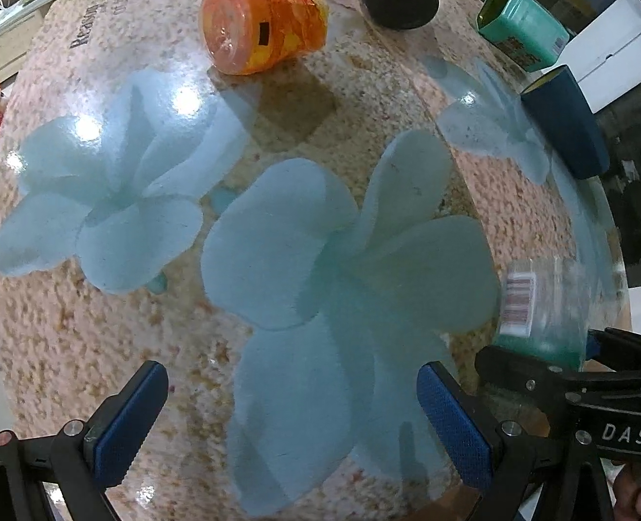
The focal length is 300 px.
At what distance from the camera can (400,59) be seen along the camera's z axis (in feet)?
0.67

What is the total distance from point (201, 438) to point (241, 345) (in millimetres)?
53

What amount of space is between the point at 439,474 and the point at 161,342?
183 mm

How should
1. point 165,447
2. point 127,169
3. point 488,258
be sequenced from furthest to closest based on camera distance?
point 488,258 > point 127,169 > point 165,447

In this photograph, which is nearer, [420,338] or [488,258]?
[420,338]

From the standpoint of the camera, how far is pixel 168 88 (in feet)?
0.49

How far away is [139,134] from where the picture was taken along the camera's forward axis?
0.14 m

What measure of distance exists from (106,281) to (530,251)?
284 mm

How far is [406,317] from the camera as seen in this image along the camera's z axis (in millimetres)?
157

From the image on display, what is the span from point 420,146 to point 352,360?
0.14 m

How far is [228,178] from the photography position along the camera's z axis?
0.15 meters

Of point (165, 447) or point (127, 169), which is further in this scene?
point (127, 169)

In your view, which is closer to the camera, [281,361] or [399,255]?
[281,361]

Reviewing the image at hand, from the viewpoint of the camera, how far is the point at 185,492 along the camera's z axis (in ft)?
0.36

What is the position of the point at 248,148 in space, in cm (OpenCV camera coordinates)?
(-3.8, -6.3, 15.4)

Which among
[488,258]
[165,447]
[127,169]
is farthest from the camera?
[488,258]

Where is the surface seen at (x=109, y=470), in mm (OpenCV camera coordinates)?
(-55, 55, 49)

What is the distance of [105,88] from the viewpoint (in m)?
0.14

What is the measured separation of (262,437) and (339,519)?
74 millimetres

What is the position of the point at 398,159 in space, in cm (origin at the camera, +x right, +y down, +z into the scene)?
(4.9, -6.3, 17.6)

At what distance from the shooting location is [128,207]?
0.13 m

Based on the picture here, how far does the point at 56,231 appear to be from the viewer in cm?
11.8

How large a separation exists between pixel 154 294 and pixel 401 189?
148 millimetres
